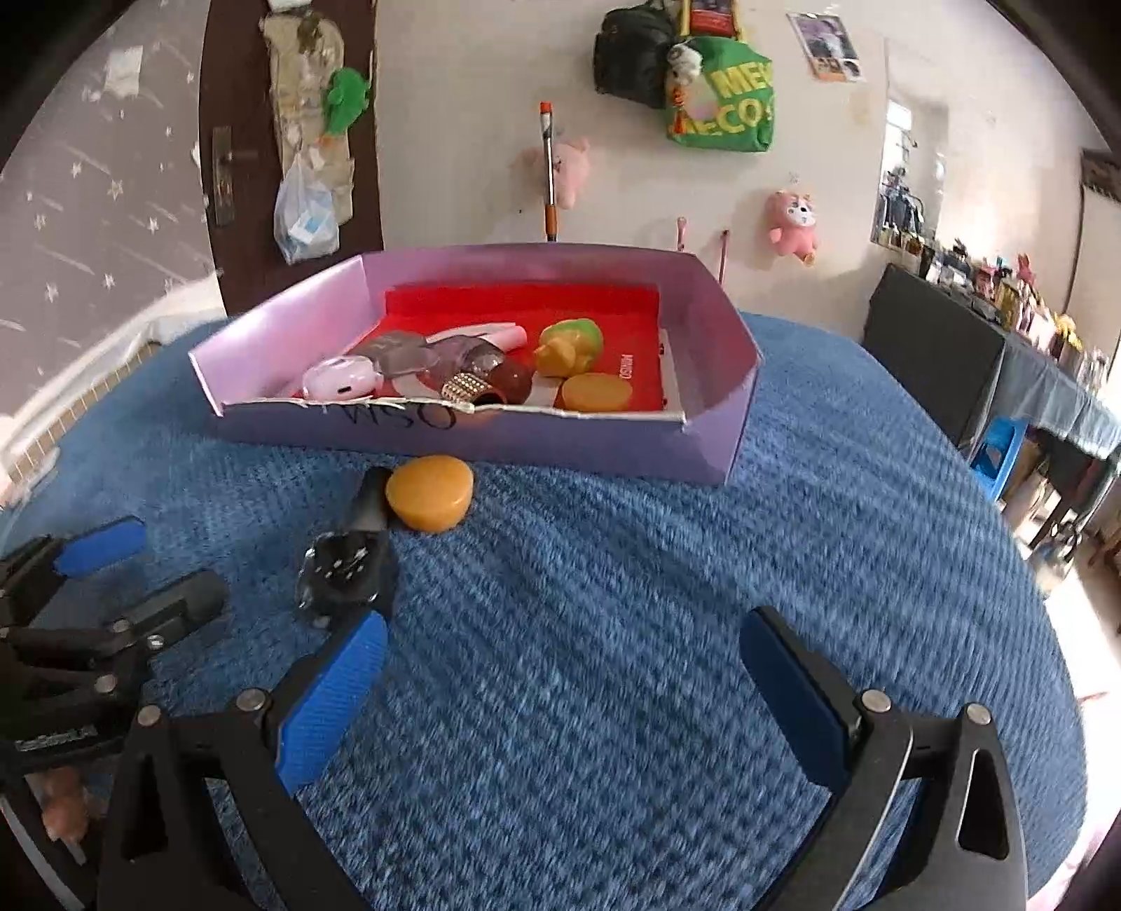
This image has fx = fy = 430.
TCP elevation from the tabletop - 0.6 inches
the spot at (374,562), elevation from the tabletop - 0.7 inches
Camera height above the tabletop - 5.1 inches
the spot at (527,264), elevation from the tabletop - 1.9 inches
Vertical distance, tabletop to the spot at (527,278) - 1.4 inches
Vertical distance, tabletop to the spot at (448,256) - 2.2 inches
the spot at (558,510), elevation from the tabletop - 0.0 inches
